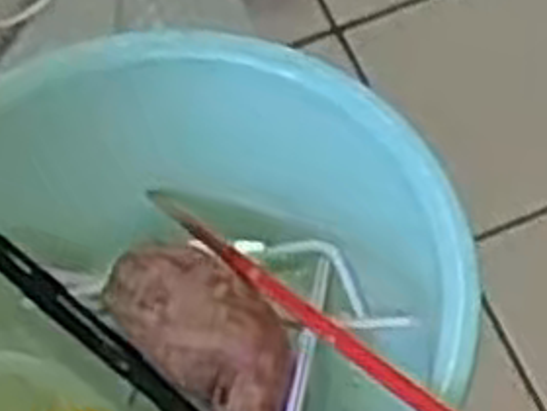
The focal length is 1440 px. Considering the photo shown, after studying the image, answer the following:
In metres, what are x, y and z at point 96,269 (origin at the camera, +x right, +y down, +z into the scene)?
(-0.077, 0.028, 0.631)

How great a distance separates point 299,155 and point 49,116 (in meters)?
0.103

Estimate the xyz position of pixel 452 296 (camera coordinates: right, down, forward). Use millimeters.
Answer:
(66, 33, 525)

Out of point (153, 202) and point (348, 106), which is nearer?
point (348, 106)

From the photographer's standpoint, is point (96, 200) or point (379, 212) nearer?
point (379, 212)

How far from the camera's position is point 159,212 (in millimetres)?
623

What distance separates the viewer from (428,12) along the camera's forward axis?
1634 millimetres

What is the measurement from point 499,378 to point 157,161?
0.919 meters

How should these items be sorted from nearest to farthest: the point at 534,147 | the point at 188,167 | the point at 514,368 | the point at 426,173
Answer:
1. the point at 426,173
2. the point at 188,167
3. the point at 514,368
4. the point at 534,147

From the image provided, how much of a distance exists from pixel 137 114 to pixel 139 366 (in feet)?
0.344

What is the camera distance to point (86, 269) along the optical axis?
622 millimetres

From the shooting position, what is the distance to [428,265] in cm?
54.7

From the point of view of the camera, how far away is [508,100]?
1645 millimetres

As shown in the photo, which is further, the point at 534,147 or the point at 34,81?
the point at 534,147

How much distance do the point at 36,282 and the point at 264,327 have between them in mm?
104

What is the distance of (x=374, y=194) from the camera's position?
56.2cm

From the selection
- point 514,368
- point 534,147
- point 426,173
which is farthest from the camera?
point 534,147

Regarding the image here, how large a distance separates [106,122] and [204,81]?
4.9cm

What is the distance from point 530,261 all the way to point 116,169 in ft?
3.212

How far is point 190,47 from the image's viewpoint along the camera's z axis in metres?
0.568

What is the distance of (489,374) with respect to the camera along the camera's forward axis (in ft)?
4.759

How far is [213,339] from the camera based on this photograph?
535mm

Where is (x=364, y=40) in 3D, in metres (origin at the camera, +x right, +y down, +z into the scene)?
(0.105, -0.190, 1.655)
